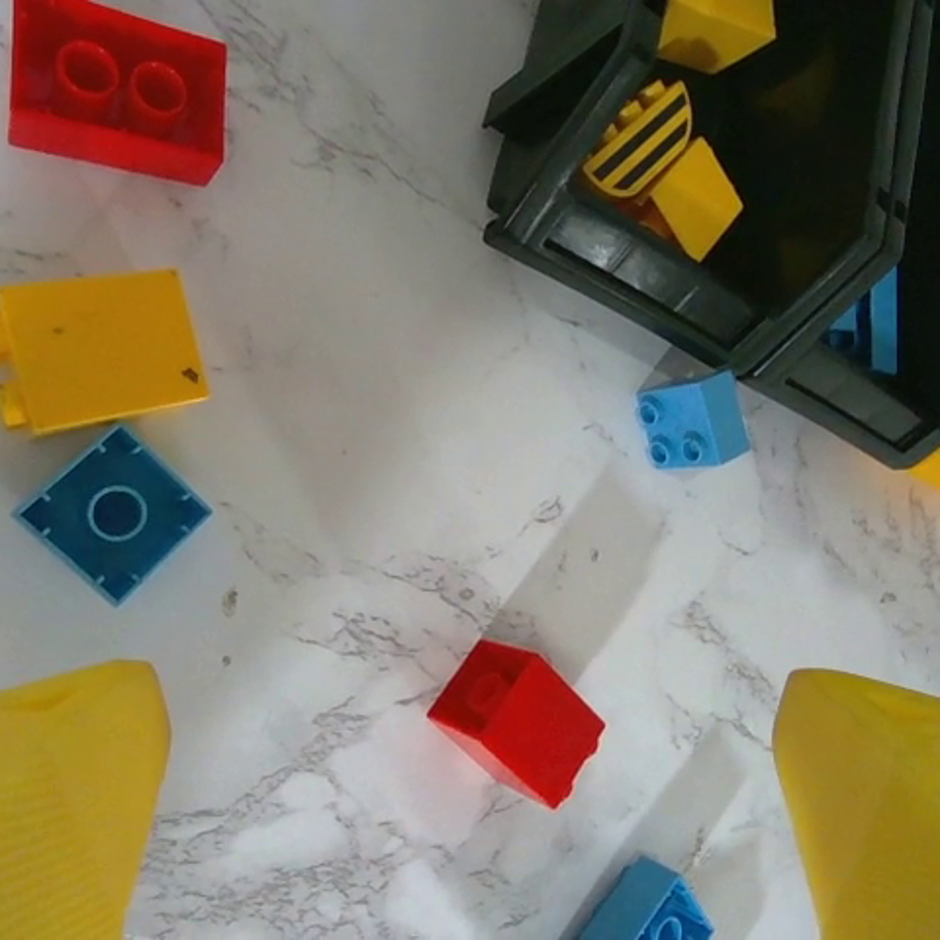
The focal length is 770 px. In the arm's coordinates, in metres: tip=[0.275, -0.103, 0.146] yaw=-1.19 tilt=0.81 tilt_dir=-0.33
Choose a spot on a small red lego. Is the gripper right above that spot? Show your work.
Small red lego: at (512, 713)
Where the gripper would land: (189, 602)
Gap right in the image ≈ 0.085 m
Gap up in the image ≈ -0.034 m
Image right, in the arm's axes = (cos(yaw), sin(yaw)) = (cos(-1.19), sin(-1.19)) = (0.372, -0.928)
Image up, in the arm's axes = (-sin(yaw), cos(yaw)) = (0.928, 0.372)
Move = gap right × image right + gap up × image up = 0.085 × (0.372, -0.928) + (-0.034) × (0.928, 0.372) = (0.000, -0.092) m
Target = tip + move = (0.275, -0.103) + (0.000, -0.092) = (0.275, -0.195) m
Length of the move = √(0.000² + (-0.092)²) = 0.092 m
Lined up (within 0.02 m)? 0.092 ≥ 0.02, so no
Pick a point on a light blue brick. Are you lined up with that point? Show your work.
Light blue brick: at (690, 420)
Where the gripper would land: (189, 602)
Gap right in the image ≈ 0.171 m
Gap up in the image ≈ 0.061 m
Image right, in the arm's axes = (cos(yaw), sin(yaw)) = (cos(-1.19), sin(-1.19)) = (0.372, -0.928)
Image up, in the arm's axes = (-sin(yaw), cos(yaw)) = (0.928, 0.372)
Move = gap right × image right + gap up × image up = 0.171 × (0.372, -0.928) + 0.061 × (0.928, 0.372) = (0.120, -0.136) m
Target = tip + move = (0.275, -0.103) + (0.120, -0.136) = (0.395, -0.239) m
Length of the move = √(0.120² + (-0.136)²) = 0.181 m
Lined up (within 0.02 m)? 0.181 ≥ 0.02, so no
